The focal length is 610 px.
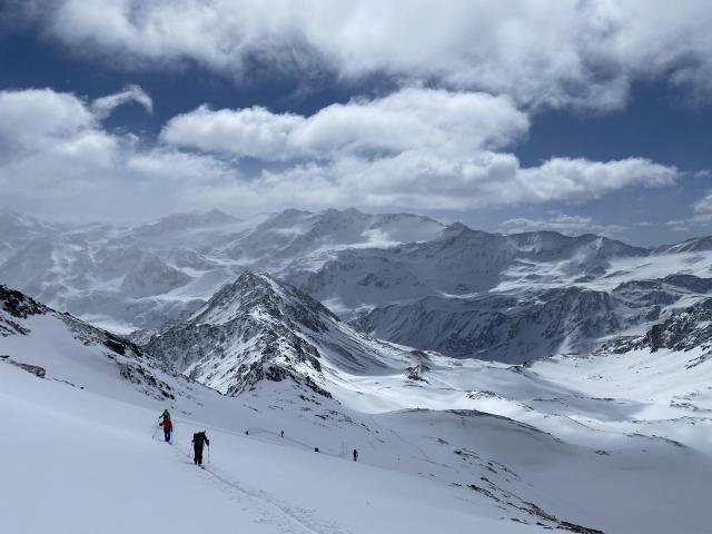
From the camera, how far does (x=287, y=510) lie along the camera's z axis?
21922mm

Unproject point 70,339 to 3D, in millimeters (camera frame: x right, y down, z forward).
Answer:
(-36245, 9256, 77188)

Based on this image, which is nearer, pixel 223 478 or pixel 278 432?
pixel 223 478

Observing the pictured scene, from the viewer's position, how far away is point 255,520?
19594 mm

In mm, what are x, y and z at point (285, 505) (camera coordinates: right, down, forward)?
(-2625, 8866, 22578)

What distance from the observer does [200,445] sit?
2883 centimetres

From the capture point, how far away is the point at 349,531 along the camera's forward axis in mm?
21250

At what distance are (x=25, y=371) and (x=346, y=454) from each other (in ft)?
138

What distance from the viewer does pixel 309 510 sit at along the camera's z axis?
23.0 metres

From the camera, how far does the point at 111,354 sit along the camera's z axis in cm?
7844

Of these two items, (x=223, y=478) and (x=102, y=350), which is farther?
(x=102, y=350)

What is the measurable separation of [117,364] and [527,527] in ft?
190

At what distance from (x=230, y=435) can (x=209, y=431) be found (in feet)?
8.52

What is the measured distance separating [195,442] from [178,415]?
34.0 metres

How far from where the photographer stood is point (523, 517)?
5116cm

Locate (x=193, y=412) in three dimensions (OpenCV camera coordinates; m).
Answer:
(-19.09, 17.01, 71.19)

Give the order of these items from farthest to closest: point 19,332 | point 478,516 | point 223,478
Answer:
point 19,332 > point 478,516 > point 223,478

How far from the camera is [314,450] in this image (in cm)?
6775

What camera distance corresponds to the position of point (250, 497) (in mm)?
22719

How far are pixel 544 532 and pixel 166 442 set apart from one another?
21.8 meters

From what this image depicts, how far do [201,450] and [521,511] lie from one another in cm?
4337

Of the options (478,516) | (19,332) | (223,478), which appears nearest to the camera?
(223,478)

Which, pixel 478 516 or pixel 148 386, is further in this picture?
pixel 148 386
